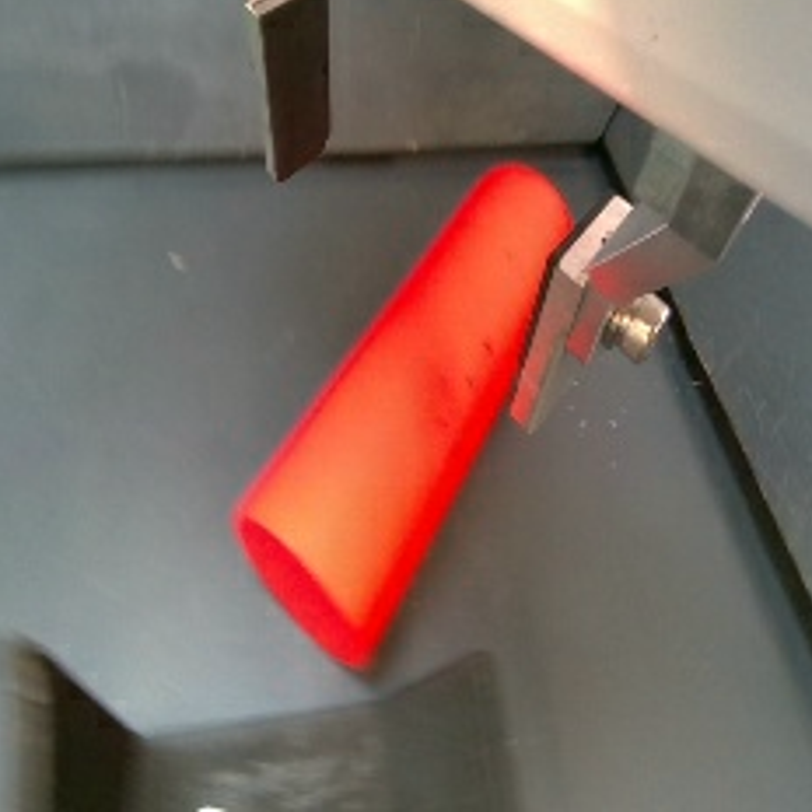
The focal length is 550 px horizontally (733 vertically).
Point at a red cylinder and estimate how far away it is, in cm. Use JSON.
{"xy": [337, 523], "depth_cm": 14.9}
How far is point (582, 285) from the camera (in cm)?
10.5
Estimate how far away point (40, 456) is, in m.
0.21
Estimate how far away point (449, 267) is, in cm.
19.6
